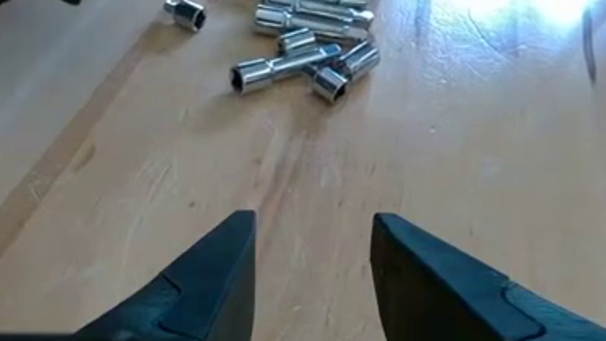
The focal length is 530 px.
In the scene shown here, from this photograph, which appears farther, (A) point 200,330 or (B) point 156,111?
(B) point 156,111

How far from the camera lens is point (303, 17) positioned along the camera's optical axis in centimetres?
32.5

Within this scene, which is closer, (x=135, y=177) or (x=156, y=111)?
(x=135, y=177)

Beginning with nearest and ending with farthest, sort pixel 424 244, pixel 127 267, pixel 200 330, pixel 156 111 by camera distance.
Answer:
pixel 200 330 → pixel 424 244 → pixel 127 267 → pixel 156 111

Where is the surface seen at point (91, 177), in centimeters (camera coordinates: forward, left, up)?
(24.2, 10.1, -0.4)

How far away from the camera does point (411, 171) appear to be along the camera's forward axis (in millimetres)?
275

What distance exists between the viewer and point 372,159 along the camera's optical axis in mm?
276

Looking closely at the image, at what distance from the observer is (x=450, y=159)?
0.284 metres

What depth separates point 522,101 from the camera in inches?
12.73

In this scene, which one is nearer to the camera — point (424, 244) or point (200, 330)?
point (200, 330)

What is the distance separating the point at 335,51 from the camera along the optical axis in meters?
0.311

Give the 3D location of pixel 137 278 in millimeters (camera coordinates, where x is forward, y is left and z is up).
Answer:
(215, 69, -45)

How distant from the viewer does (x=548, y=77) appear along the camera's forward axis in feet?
1.122

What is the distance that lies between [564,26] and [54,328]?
372 millimetres

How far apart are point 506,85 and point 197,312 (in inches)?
12.05

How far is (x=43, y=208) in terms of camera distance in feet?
0.746

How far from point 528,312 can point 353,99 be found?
241mm

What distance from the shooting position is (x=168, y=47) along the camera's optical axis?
1.007ft

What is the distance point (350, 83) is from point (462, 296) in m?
0.243

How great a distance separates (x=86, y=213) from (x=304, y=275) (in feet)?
0.331

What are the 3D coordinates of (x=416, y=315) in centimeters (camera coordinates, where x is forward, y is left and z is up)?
(8.4, -1.7, -2.2)

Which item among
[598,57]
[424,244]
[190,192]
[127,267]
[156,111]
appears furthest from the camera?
[598,57]
